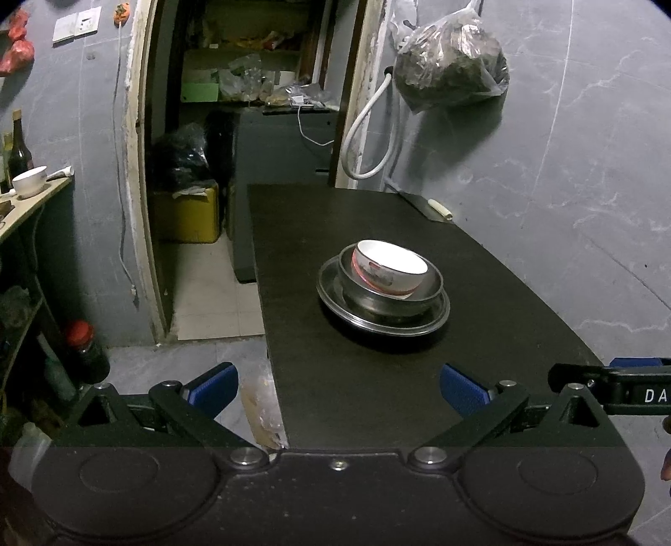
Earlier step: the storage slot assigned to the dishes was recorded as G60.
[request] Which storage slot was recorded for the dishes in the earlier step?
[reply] The recorded storage slot was G60.
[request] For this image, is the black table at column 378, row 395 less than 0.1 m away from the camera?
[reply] No.
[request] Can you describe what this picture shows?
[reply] A black gripper with blue-tipped jaws faces a dark table holding a stack of dishes, with grey marbled walls around it and an open doorway behind.
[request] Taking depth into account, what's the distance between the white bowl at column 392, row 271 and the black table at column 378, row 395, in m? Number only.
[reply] 0.126
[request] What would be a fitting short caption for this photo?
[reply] Stacked dishes on a dark table
